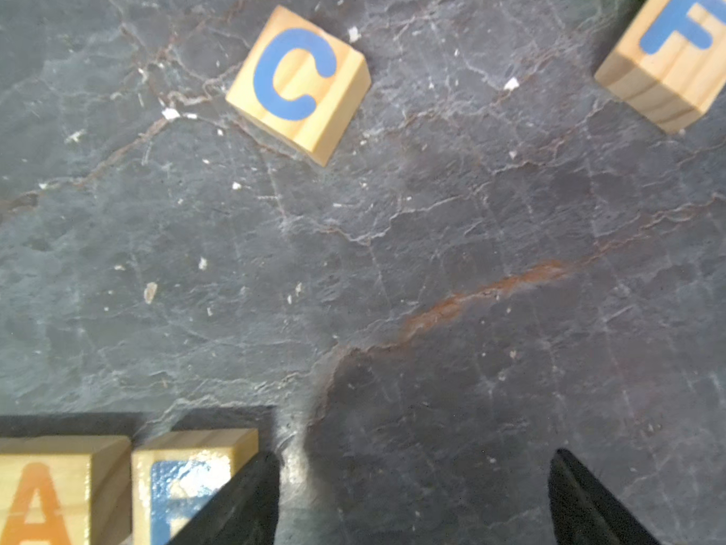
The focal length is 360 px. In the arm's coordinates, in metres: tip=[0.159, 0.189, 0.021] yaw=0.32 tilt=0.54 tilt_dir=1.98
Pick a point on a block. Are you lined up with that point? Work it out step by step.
Block: at (301, 84)
Where the gripper would land: (420, 454)
Offset right in the picture ≈ -0.034 m
Offset up in the picture ≈ 0.102 m
Picture right, in the arm's axes = (cos(yaw), sin(yaw)) = (cos(0.32), sin(0.32)) = (0.949, 0.315)
Picture up, in the arm's axes = (-sin(yaw), cos(yaw)) = (-0.315, 0.949)
Move = offset right × picture right + offset up × picture up = -0.034 × (0.949, 0.315) + 0.102 × (-0.315, 0.949) = (-0.064, 0.086) m
New position = tip + move = (0.159, 0.189) + (-0.064, 0.086) = (0.095, 0.275) m
Distance to move = √((-0.064)² + 0.086²) = 0.107 m
Lined up (within 0.02 m)? 0.107 ≥ 0.02, so no
